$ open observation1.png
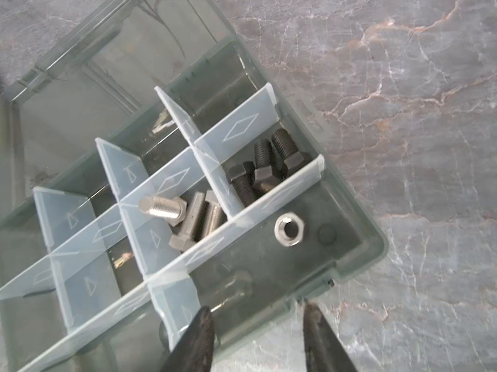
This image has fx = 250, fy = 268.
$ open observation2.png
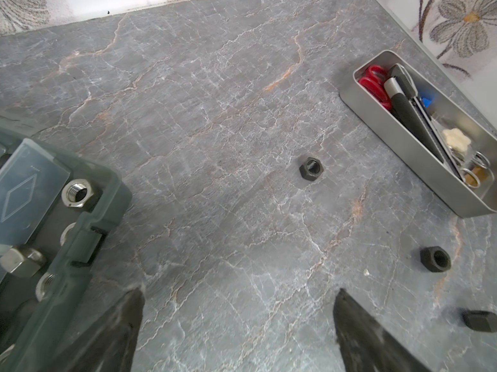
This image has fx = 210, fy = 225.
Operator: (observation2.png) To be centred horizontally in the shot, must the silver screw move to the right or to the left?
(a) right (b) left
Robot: a
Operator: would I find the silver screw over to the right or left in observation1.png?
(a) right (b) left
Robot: b
